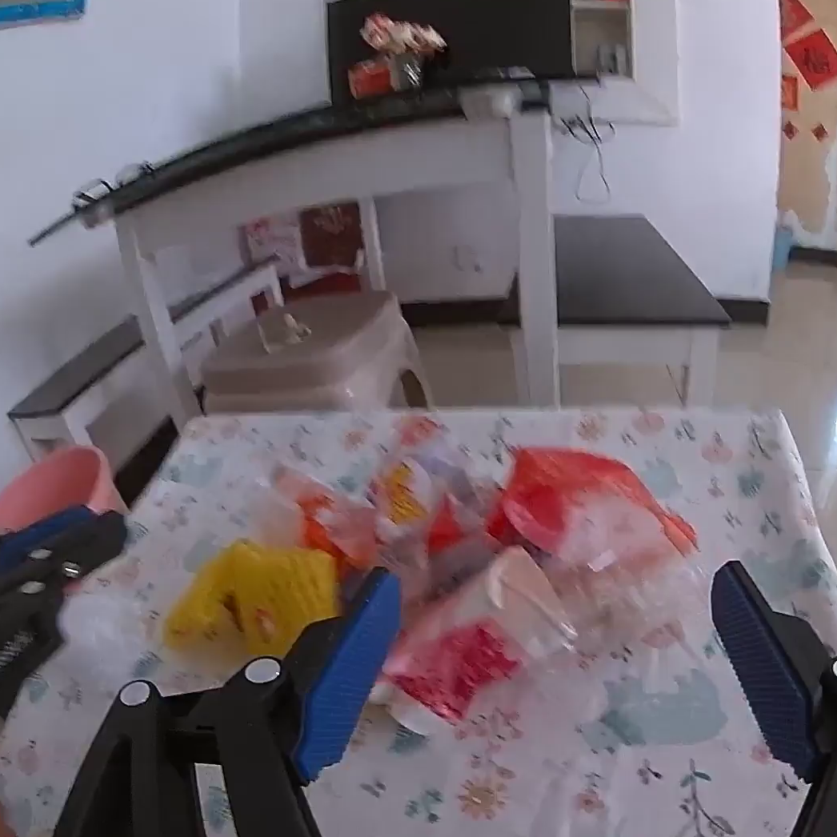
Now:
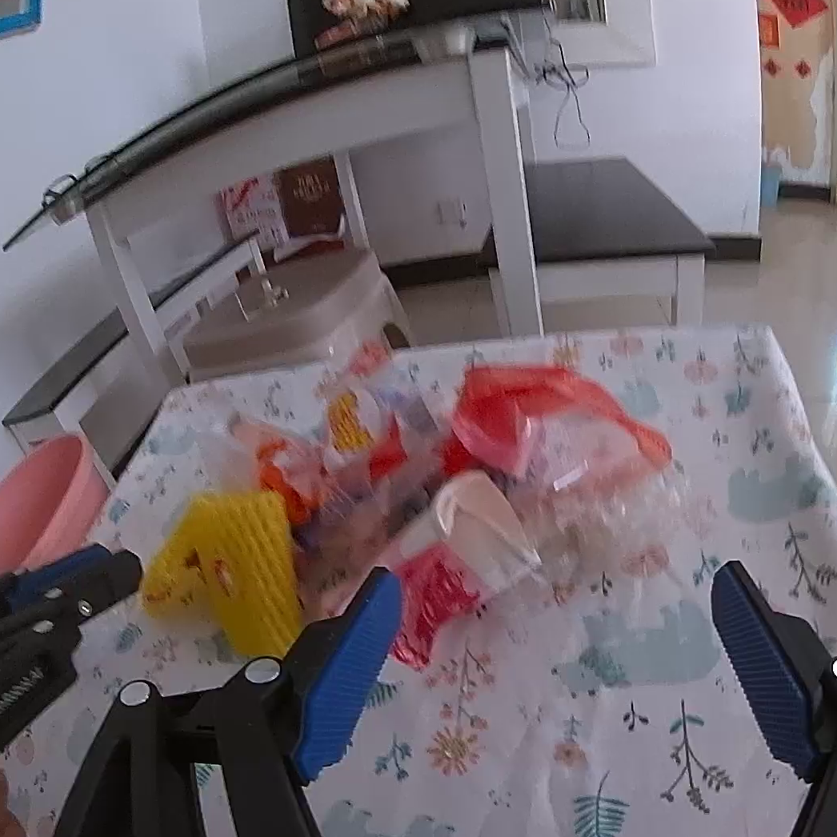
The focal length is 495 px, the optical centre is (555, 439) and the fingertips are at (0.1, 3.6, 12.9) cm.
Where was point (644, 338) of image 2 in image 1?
[665, 416]
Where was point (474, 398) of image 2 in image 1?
[525, 483]
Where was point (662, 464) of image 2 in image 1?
[686, 549]
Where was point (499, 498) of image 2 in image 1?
[537, 573]
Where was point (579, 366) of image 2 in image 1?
[603, 440]
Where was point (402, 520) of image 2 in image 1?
[447, 588]
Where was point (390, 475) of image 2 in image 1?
[446, 551]
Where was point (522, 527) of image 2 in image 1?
[560, 603]
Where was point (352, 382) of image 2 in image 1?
[403, 454]
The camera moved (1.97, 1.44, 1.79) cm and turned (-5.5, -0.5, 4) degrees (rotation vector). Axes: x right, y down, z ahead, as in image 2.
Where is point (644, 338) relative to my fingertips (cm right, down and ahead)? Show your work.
Match in image 1: (665, 416)
Lens distortion: small
Without the rotation = (665, 416) rotated by (5.5, 0.5, -4) degrees = (667, 360)
Parallax in x = 667 - 644 = 23 px
Pixels from centre = 667 - 555 = 112 px
Depth = (focal length * move right - pixels from centre * move ahead) / parallax = (495 * 1.97 - 112 * 1.79) / 23 = (975.15 - 200.48) / 23 = 774.67 / 23 = 33.7 cm
Right of the camera ~ 6.2 cm
Down from the camera ~ -7.1 cm
From the fingertips = (right, down, depth) - fingertips = (6.2, -7.1, 33.7) - (0.1, 3.6, 12.9) = (6.1, -10.7, 20.8) cm
Between the fingers? no
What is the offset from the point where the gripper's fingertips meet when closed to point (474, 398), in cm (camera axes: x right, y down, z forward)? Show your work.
Match in image 1: (525, 483)
Lens distortion: small
Without the rotation = (525, 483) rotated by (5.5, 0.5, -4) degrees = (531, 437)
Parallax in x = 531 - 474 = 57 px
Pixels from centre = 531 - 555 = -24 px
Depth = (focal length * move right - pixels from centre * move ahead) / parallax = (495 * 1.97 - (-24) * 1.79) / 57 = (975.15 - (-42.96)) / 57 = 1018.11 / 57 = 17.9 cm
Right of the camera = (x - centre x) * depth / focal length = (474 - 555) * 17.9 / 495 = -2.9 cm
Down from the camera = (y - centre y) * depth / focal length = (398 - 439) * 17.9 / 495 = -1.5 cm
From the fingertips = (right, down, depth) - fingertips = (-2.9, -1.5, 17.9) - (0.1, 3.6, 12.9) = (-3.0, -5.1, 5.0) cm
Between the fingers? no
